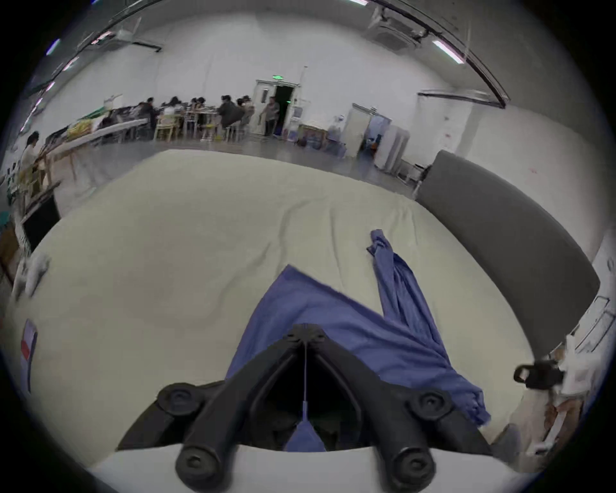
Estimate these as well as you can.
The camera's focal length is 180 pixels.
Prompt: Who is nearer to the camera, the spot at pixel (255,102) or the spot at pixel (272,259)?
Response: That would be the spot at pixel (272,259).

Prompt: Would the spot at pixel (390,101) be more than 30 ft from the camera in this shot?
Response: No

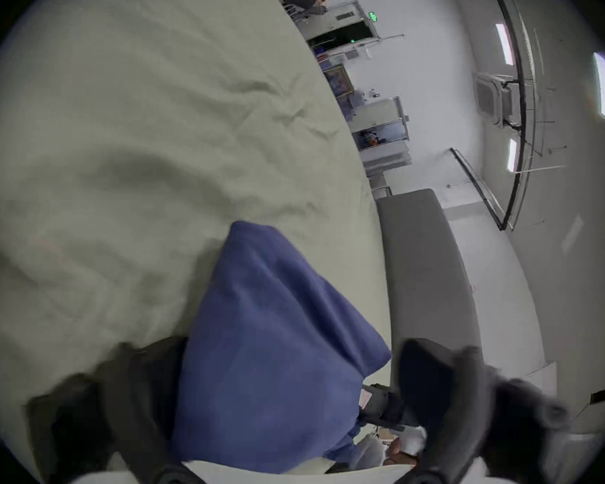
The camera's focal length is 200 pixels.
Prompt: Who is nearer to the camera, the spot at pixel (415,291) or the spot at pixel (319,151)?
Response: That would be the spot at pixel (319,151).

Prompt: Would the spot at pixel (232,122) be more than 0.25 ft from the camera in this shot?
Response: Yes

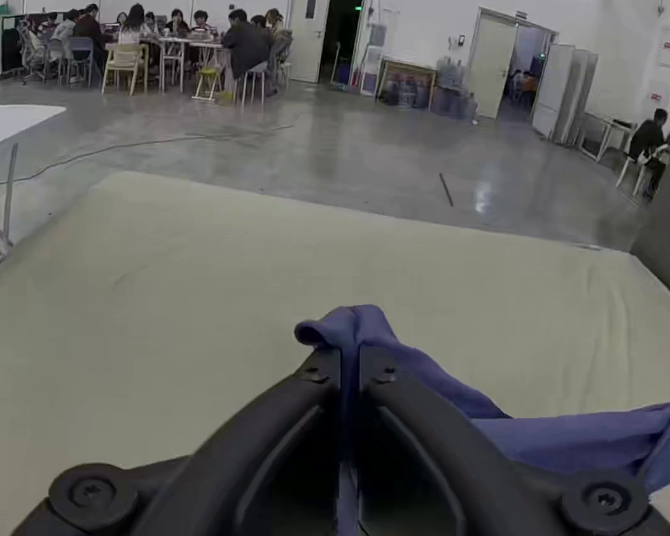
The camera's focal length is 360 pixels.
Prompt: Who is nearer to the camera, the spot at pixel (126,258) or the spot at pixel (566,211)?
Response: That would be the spot at pixel (126,258).

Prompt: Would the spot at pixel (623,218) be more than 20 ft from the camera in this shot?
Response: No

